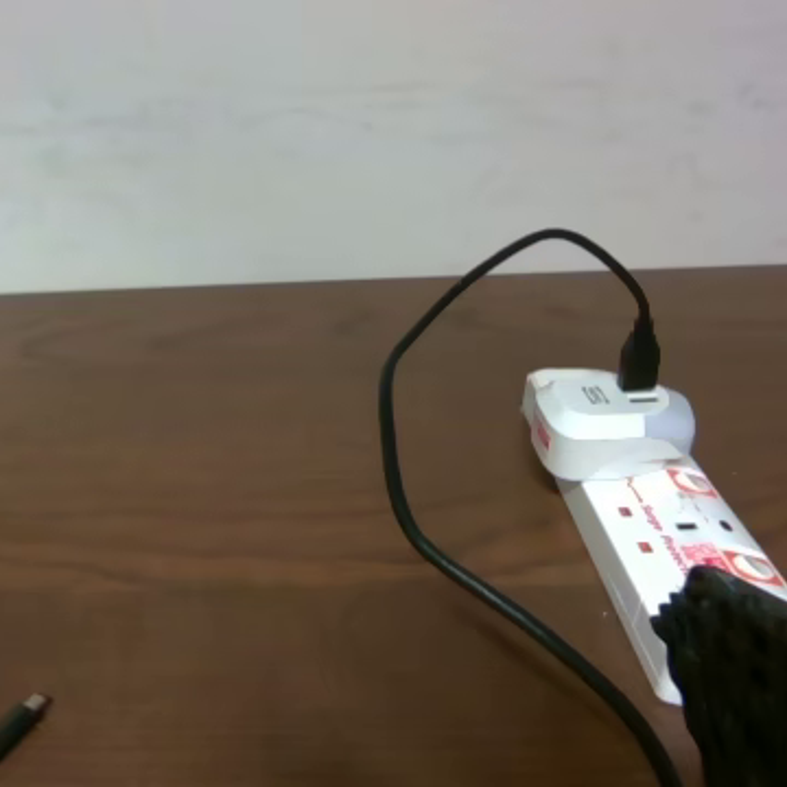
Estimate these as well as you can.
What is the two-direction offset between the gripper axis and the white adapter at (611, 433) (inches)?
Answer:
right by 5.5 inches, then down by 3.0 inches
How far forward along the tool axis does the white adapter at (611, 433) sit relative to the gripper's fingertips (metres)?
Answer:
0.207 metres
